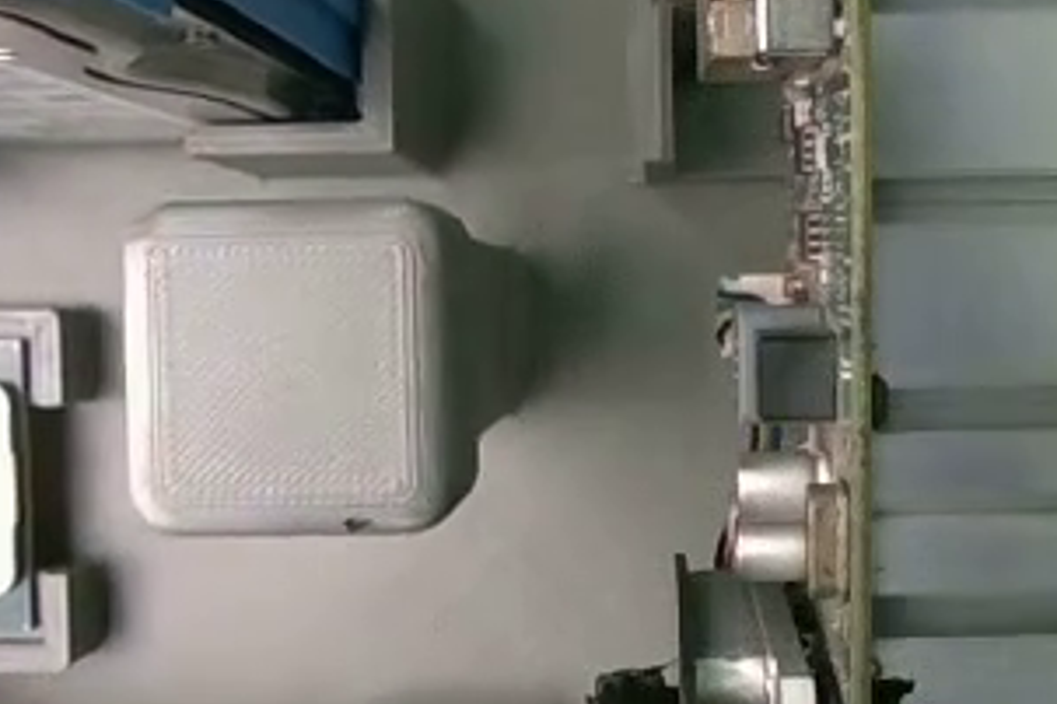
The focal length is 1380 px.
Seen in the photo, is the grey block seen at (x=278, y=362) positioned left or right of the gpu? left
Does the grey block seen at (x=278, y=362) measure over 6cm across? no
